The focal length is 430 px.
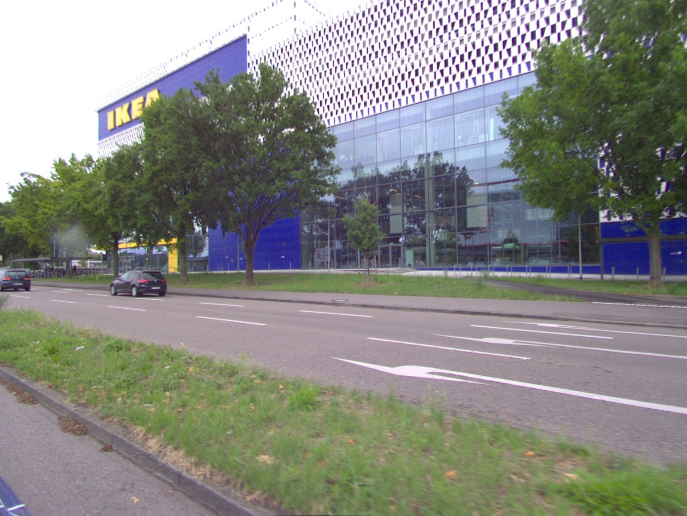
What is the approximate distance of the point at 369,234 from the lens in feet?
80.0

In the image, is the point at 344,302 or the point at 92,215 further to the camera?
the point at 92,215

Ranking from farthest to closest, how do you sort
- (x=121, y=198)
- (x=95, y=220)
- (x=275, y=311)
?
(x=95, y=220) > (x=121, y=198) > (x=275, y=311)

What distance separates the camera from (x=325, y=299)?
19.5m

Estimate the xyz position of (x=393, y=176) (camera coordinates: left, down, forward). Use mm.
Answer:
(-7050, -11342, 61859)

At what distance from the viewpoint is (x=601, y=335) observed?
31.1 ft

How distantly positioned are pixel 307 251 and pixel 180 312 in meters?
54.8

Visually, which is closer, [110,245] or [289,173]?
[289,173]

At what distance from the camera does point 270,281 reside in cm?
3245

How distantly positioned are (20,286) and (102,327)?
77.1 ft

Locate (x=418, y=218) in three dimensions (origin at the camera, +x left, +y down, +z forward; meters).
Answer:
(-8.91, -4.54, 51.76)

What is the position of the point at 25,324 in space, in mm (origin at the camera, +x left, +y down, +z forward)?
(7164, 1445, 9291)

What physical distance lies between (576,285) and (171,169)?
2819 centimetres

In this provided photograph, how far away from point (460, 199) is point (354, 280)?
92.0 ft

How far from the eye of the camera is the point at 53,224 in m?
45.8

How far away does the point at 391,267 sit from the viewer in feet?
138

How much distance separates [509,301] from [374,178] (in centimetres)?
4576

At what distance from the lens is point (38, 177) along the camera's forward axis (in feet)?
155

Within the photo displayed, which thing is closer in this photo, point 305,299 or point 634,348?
point 634,348

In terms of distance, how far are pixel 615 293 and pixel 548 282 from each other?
4770mm

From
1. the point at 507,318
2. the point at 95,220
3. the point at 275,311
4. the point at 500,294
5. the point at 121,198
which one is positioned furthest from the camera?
the point at 95,220

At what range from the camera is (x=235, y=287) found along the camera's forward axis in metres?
30.0

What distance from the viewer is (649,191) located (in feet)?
68.2
